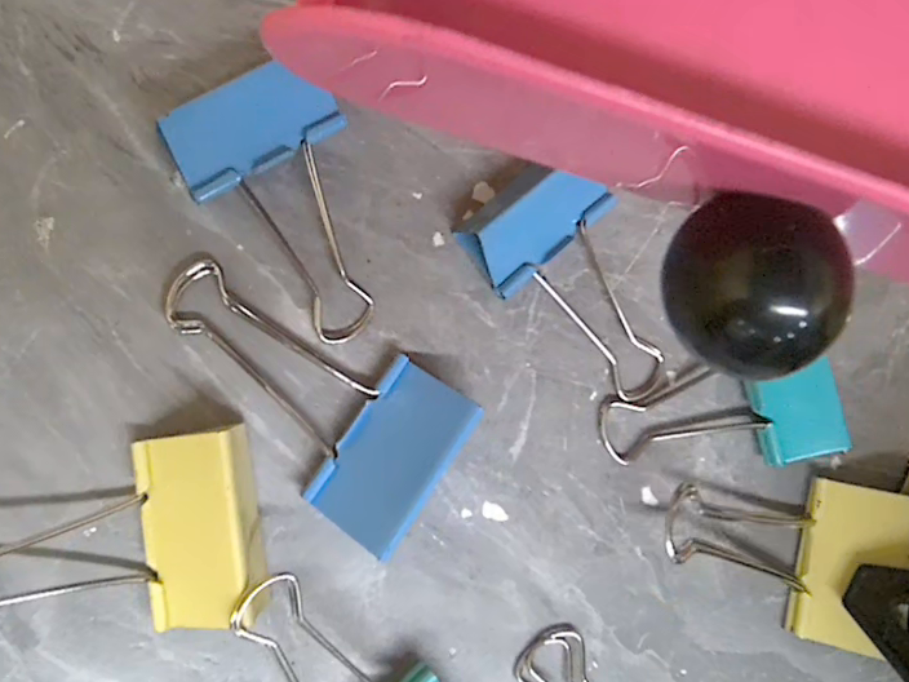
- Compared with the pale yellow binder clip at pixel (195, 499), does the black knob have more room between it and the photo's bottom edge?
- Yes.
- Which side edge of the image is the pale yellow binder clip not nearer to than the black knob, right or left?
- Right.
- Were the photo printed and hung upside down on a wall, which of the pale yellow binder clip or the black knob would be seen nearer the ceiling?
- The pale yellow binder clip.
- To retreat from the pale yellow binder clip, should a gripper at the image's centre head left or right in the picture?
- Right.
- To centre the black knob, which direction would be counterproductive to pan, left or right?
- Left.
